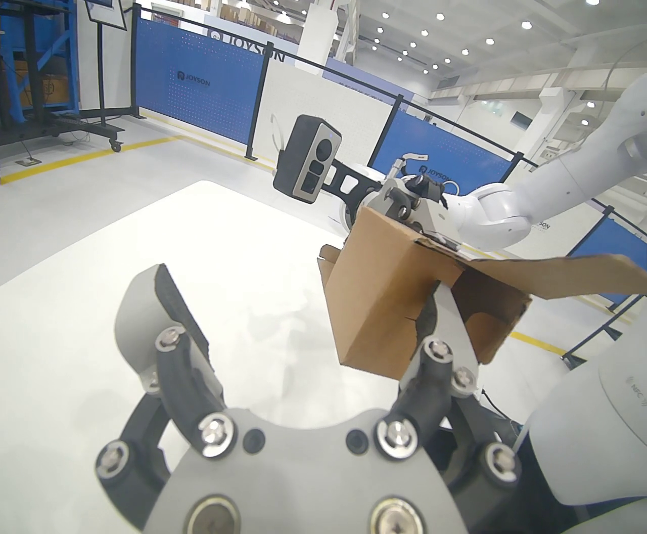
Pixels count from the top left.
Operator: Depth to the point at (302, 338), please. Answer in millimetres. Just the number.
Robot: 396
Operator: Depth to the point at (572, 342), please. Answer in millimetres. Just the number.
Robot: 2034
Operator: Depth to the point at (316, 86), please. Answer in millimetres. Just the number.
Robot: 2463
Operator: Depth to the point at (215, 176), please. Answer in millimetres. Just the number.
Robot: 2271
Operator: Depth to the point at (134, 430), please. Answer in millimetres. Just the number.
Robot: 67
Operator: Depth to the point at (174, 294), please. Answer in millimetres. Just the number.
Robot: 94
